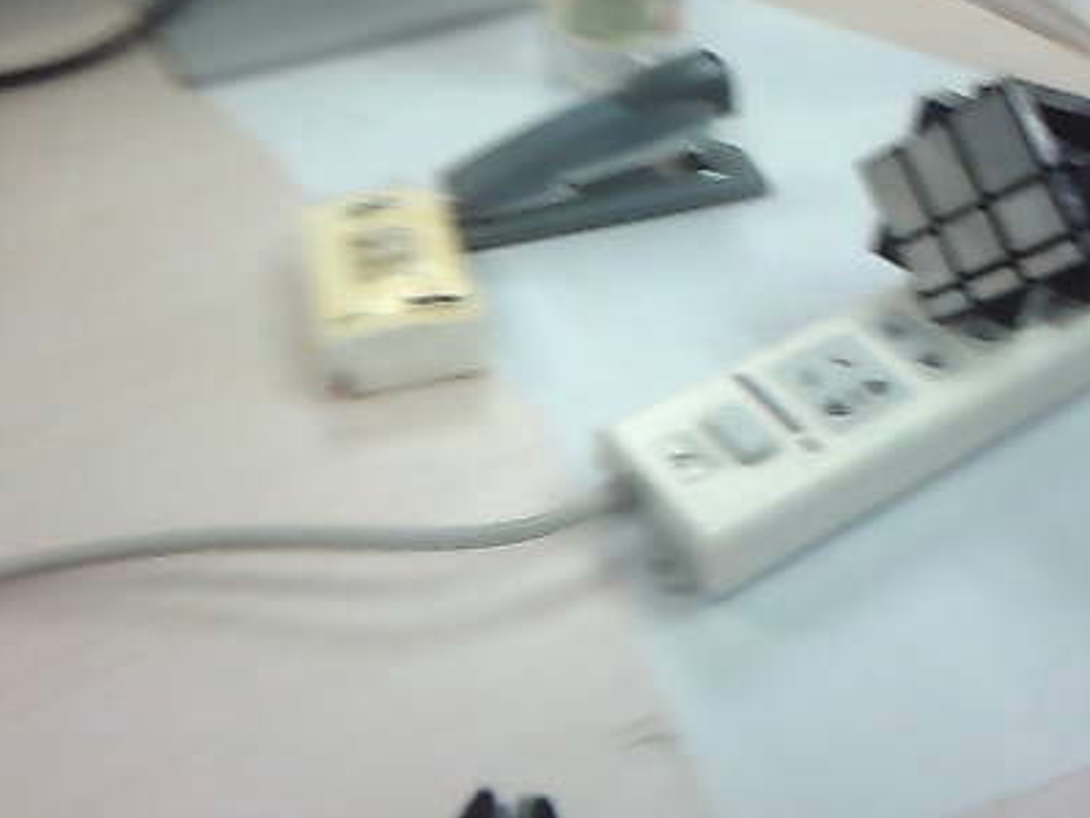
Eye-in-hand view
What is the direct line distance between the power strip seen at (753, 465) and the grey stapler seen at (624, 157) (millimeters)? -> 166
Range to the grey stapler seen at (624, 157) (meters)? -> 0.485
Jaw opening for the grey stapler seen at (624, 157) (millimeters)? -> 49
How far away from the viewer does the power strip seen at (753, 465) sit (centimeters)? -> 36.3
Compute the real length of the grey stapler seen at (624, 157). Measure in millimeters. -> 100
